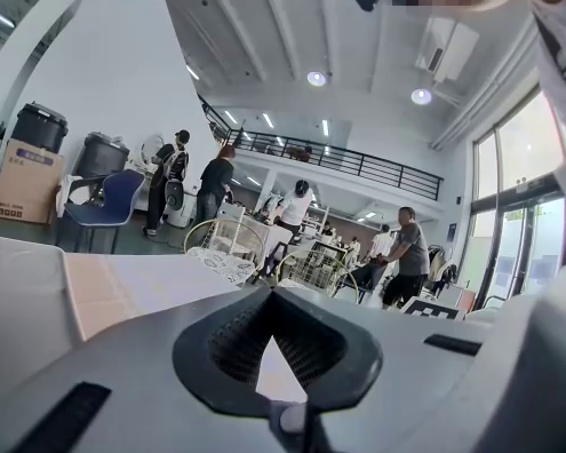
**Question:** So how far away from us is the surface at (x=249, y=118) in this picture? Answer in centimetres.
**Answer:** The depth is 634.5 cm.

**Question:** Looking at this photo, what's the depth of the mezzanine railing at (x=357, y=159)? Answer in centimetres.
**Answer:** 452.6 cm.

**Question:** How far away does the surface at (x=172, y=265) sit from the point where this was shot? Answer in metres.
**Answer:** 0.372 m.

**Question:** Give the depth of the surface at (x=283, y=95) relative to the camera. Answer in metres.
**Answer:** Around 4.898 m.

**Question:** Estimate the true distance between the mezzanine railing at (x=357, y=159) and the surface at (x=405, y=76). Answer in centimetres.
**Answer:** Just about 273.0 cm.

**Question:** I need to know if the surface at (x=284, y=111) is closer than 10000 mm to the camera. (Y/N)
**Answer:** Y

